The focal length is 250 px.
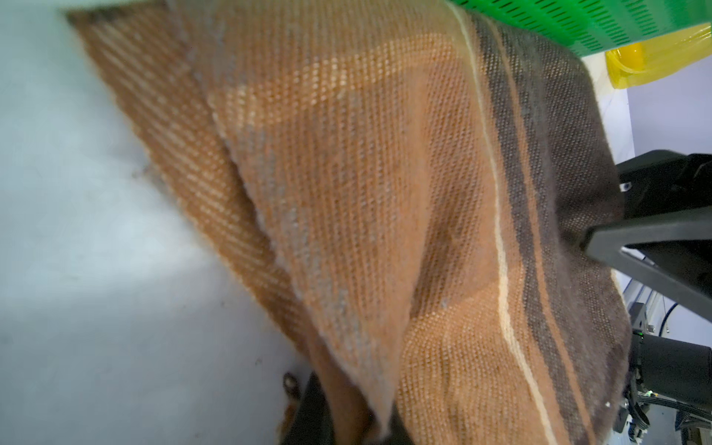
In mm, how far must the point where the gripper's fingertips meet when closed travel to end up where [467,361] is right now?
46

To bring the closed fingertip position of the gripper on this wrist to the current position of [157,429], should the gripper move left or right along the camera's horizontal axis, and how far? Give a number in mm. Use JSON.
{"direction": "left", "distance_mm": 53}

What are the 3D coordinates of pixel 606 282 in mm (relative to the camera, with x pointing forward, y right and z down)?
(157, 161, 38)

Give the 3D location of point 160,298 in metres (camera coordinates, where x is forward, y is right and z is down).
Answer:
(0.069, -0.053, 0.021)

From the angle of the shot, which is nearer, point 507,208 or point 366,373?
point 366,373

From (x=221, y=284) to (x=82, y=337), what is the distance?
0.103 feet

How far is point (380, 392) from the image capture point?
6.6cm

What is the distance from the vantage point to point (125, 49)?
2.26 inches

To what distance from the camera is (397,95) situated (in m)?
0.069

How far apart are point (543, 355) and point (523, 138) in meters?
0.096

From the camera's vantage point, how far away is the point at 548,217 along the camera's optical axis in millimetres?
127

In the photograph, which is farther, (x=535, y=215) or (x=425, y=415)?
(x=535, y=215)

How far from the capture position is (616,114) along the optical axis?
388mm

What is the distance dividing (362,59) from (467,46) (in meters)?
0.059

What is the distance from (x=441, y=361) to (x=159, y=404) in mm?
92

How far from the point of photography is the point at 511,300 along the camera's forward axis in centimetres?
10.9

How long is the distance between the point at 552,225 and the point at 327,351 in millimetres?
130

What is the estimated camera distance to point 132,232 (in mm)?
66

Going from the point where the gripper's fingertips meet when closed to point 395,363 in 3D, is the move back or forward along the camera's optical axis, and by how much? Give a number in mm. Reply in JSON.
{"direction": "back", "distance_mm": 22}

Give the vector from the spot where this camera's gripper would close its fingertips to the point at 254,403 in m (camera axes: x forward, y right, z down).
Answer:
(-0.014, -0.032, 0.006)

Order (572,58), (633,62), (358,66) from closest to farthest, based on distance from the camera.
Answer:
(358,66)
(572,58)
(633,62)

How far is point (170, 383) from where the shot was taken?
7.0 cm

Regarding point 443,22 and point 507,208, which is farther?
point 507,208

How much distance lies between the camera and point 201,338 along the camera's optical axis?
7.4cm

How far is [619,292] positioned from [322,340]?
210 mm

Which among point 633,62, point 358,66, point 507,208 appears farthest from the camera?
point 633,62

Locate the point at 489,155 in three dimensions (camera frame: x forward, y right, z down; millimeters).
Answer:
(100, 55, -24)
